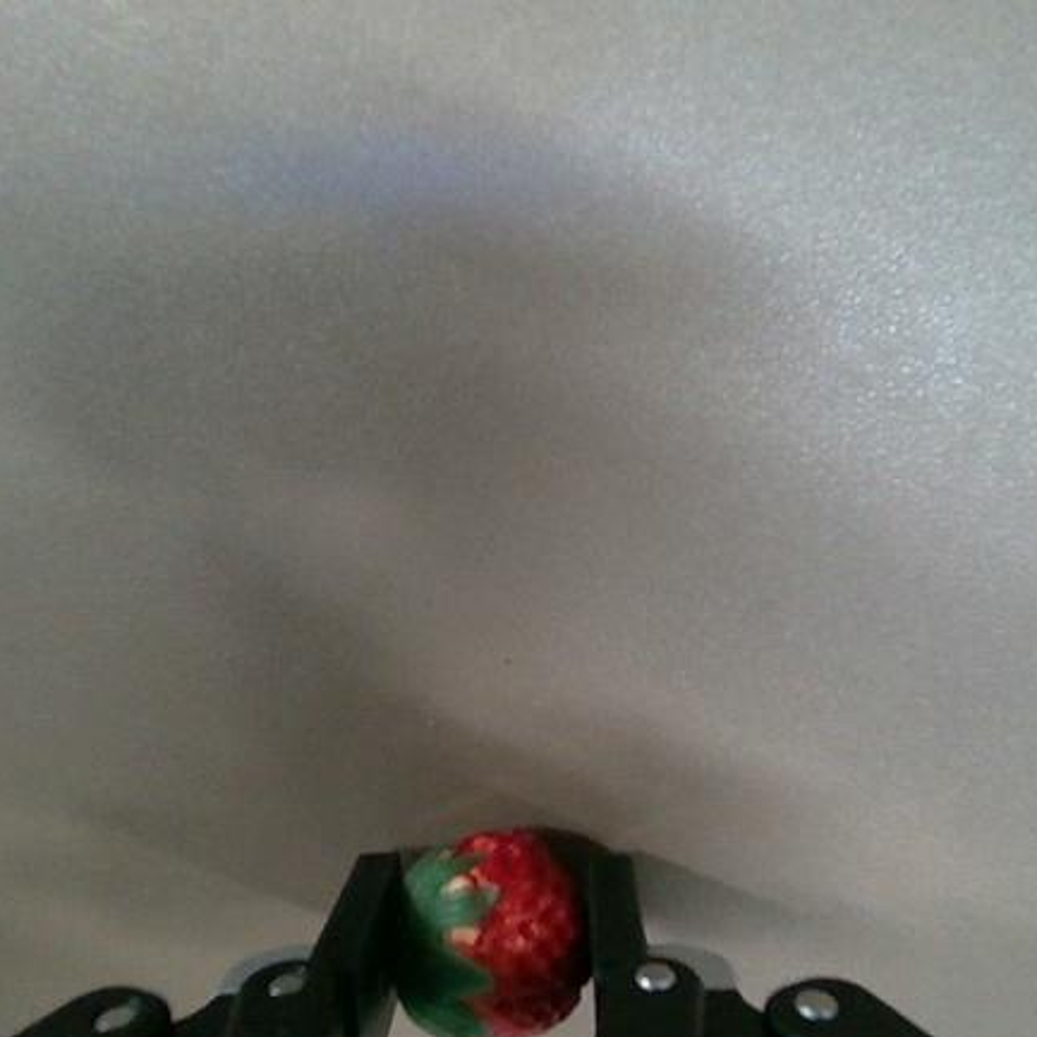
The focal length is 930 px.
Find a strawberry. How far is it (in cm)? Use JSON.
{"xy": [494, 935], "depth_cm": 13.4}
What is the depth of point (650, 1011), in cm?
11.2
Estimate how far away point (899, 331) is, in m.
0.127
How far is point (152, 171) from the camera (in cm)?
13.0
